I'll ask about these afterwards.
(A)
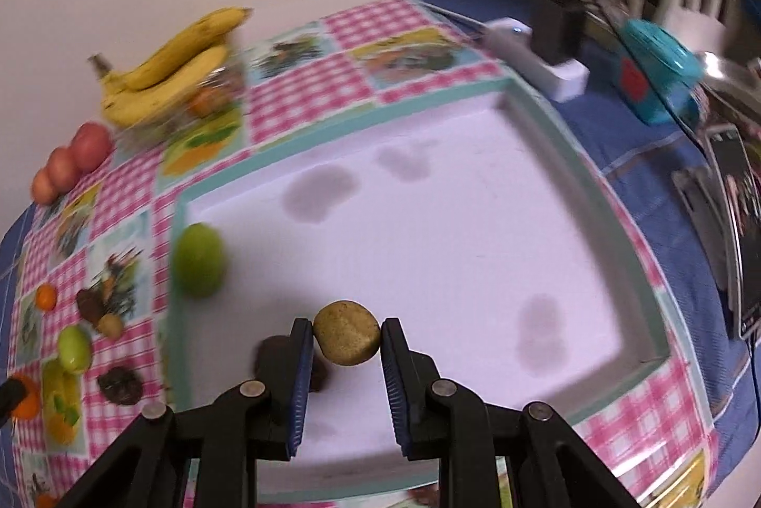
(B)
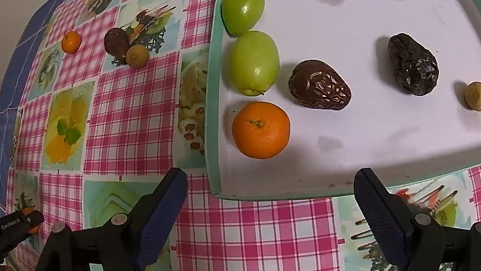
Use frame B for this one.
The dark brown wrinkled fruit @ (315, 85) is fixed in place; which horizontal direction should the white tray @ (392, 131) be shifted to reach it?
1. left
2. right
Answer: 1
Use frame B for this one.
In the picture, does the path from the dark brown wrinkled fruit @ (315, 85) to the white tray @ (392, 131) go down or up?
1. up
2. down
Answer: 2
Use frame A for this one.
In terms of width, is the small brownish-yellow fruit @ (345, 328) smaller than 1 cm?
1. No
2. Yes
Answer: 1
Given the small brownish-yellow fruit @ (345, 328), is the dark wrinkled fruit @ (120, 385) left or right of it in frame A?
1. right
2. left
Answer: 2
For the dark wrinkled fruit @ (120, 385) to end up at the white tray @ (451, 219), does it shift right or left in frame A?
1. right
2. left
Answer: 1
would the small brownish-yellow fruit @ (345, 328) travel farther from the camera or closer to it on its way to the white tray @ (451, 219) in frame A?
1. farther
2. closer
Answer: 1
